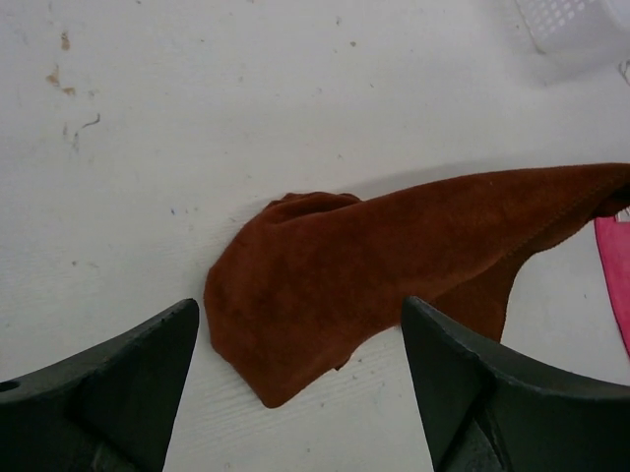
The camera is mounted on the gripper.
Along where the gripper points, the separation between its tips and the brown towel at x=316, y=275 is 8.7 centimetres.
